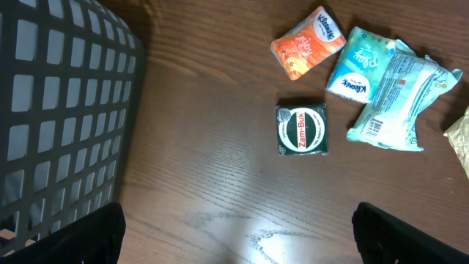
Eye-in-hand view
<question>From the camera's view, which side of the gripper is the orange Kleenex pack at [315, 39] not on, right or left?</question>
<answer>left</answer>
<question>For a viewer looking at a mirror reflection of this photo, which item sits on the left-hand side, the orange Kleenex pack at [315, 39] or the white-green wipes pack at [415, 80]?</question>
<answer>the white-green wipes pack</answer>
